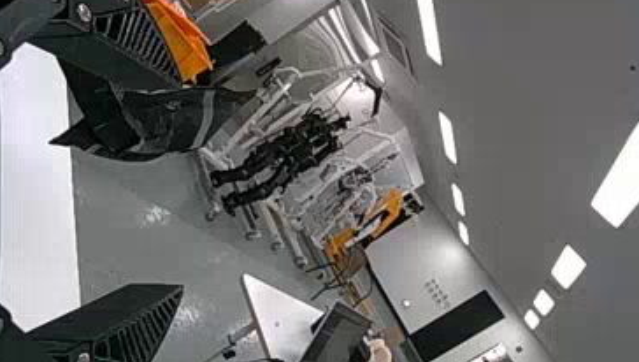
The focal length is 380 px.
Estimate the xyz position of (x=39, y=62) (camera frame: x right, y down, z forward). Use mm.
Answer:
(-510, -216, 688)

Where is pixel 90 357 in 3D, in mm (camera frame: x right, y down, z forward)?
(-72, 56, 118)

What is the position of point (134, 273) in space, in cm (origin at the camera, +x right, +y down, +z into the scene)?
(-95.0, 47.4, 193.9)

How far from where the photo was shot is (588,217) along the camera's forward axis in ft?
11.816

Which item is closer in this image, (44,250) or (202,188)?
(44,250)

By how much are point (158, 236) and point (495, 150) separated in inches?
150.63

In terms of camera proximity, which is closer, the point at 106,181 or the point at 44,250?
the point at 44,250

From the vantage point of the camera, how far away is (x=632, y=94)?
92.63 inches

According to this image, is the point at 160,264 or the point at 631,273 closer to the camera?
the point at 160,264

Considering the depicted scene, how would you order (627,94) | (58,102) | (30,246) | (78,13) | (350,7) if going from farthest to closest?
(350,7)
(627,94)
(58,102)
(30,246)
(78,13)

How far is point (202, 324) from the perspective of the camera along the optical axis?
2.207 metres

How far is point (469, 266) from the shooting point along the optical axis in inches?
296.16

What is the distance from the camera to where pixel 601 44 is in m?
2.349

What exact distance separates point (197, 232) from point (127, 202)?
651 millimetres

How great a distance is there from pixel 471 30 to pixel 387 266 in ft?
16.749

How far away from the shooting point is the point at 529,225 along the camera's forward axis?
4.940 meters

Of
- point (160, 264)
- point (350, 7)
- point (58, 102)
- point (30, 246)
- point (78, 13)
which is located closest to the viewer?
point (78, 13)

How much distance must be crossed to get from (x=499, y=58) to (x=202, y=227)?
2922mm

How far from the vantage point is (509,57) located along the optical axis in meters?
3.232

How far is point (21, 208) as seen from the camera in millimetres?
479

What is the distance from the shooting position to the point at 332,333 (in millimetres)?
1147

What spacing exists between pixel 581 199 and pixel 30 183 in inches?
162.74
